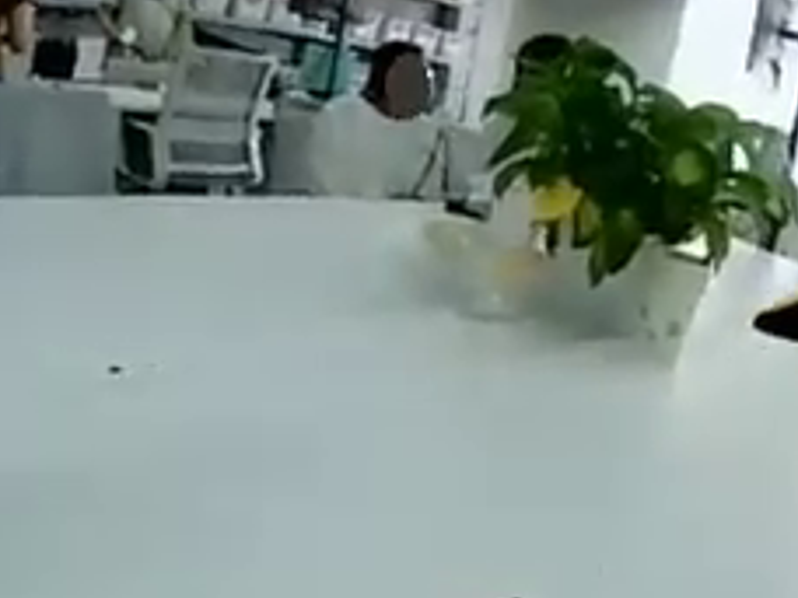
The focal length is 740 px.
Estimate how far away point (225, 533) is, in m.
0.377
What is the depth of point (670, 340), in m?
0.818
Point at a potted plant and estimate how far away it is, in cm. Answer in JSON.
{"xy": [645, 176], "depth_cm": 77.0}
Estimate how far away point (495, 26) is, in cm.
653.7
